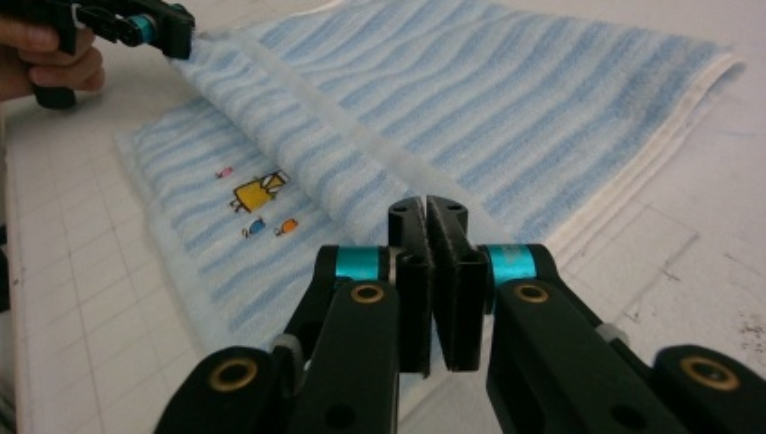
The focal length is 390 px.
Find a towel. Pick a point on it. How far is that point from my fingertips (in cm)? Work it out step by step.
Where the fingertips would meet: at (413, 239), depth ≈ 11.2 cm
Towel: at (517, 113), depth ≈ 21.1 cm
Ahead = object depth - fingertip depth = 21.1 - 11.2 = 9.9 cm
Right of the fingertips ≈ 6.4 cm
Down from the fingertips ≈ -6.2 cm
Distance = √(ahead² + right² + down²) = √(9.9² + 6.4² + (-6.2)²) = 13.3 cm
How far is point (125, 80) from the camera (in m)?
0.328
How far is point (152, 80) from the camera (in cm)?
31.8
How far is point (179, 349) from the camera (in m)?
0.155
